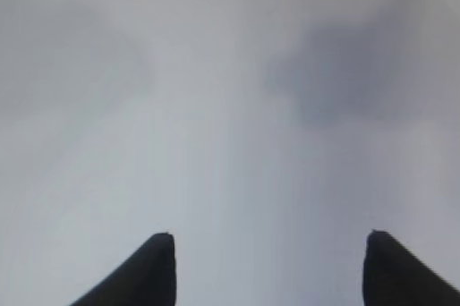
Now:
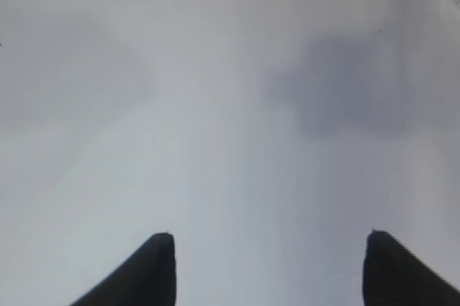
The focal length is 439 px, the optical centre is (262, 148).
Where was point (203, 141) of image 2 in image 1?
[201, 123]
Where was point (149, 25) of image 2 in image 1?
[144, 3]
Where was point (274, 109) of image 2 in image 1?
[272, 90]
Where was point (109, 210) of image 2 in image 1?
[106, 192]
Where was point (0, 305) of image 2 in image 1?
out of view
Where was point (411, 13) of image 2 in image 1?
out of view
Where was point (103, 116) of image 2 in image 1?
[98, 97]
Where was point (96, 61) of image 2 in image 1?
[90, 40]
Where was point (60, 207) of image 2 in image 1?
[56, 189]
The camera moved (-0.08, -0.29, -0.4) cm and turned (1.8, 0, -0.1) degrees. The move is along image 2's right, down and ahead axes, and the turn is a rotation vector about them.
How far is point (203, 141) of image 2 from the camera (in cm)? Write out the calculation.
Same point in image 1: (201, 123)
Lens distortion: small
Without the rotation = (201, 123) rotated by (-1.8, 0, 0.1) degrees = (201, 137)
Parallax in y = 137 - 141 = -4 px, too small to triangulate
Estimated depth: about 26.7 cm
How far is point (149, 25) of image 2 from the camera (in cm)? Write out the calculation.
Same point in image 1: (144, 3)
Lens distortion: small
Without the rotation = (144, 3) rotated by (-1.8, 0, 0.1) degrees = (145, 18)
Parallax in y = 18 - 25 = -7 px, too small to triangulate
Estimated depth: about 26.2 cm
